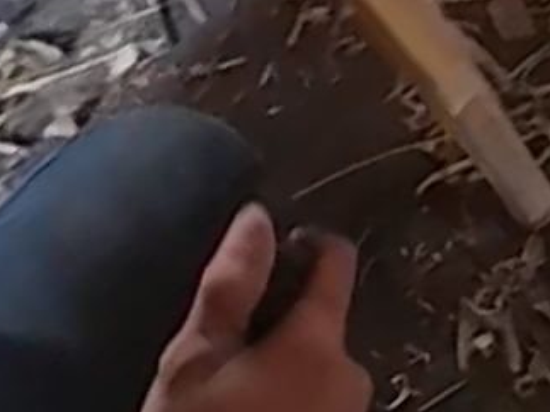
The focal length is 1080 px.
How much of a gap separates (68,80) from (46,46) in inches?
1.36

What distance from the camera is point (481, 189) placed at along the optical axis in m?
0.834

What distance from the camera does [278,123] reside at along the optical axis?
88.2 cm

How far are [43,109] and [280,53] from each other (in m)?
0.191

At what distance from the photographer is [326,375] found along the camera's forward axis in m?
0.414

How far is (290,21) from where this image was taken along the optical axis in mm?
899

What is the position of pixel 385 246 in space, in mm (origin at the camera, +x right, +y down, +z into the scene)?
(85, 31, 833)

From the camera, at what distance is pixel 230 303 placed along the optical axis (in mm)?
411

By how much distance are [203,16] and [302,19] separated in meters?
0.081

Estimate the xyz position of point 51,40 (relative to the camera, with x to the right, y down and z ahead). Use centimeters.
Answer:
(-17.6, -13.4, 91.9)

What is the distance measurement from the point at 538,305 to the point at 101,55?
0.405m

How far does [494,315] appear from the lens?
810mm

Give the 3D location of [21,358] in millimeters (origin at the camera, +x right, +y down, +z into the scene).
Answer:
(-131, 81, 601)

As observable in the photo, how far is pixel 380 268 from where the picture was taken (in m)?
0.829

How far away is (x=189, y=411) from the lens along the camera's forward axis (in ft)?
1.330

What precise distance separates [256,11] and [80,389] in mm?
417

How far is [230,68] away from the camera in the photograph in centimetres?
89.3
